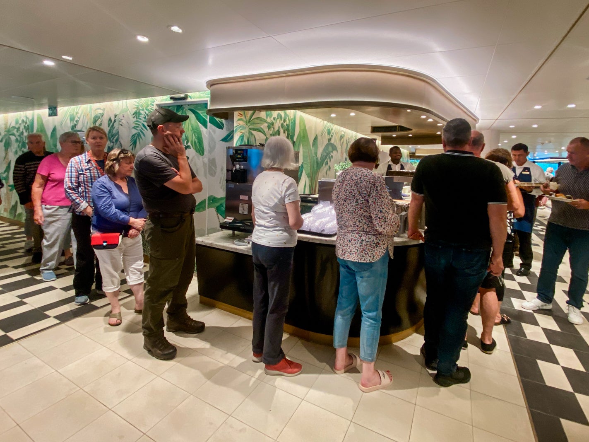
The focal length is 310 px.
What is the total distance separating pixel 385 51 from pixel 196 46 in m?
1.73

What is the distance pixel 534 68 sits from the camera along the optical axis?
3346 mm

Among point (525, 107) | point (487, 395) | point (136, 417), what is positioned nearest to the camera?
point (136, 417)

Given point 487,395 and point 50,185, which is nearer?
point 487,395

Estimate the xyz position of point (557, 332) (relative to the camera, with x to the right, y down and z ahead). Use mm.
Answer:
(2517, 1070, 3085)

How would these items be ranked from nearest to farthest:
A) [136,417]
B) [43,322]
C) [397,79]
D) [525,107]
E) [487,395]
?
[136,417]
[487,395]
[43,322]
[397,79]
[525,107]

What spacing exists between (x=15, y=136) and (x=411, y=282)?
866cm

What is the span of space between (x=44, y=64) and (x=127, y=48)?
4.16ft

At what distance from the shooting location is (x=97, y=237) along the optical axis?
2657 mm

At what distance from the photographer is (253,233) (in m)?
2.17

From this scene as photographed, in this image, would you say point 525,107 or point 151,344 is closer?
point 151,344

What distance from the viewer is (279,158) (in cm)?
204

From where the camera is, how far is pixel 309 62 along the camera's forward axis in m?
3.25

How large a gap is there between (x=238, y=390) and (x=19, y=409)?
4.35 feet

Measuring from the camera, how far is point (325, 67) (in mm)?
3309

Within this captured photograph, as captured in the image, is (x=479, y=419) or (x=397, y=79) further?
(x=397, y=79)

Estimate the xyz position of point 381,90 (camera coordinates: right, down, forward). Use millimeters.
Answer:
(913, -1389, 3355)

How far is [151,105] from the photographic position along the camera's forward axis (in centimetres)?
472

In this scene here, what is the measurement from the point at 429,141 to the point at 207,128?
4.76 m

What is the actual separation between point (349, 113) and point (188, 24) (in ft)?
7.45

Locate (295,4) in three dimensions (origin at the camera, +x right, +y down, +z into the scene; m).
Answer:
(0.00, -1.38, 2.00)

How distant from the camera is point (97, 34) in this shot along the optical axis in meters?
2.54

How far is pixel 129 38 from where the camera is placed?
8.58 feet
